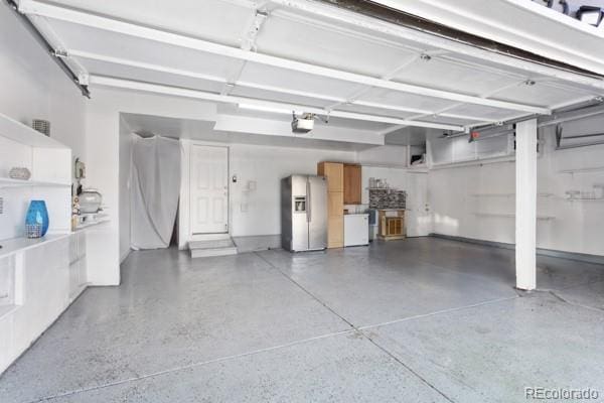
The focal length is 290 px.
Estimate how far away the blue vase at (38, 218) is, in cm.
262.9
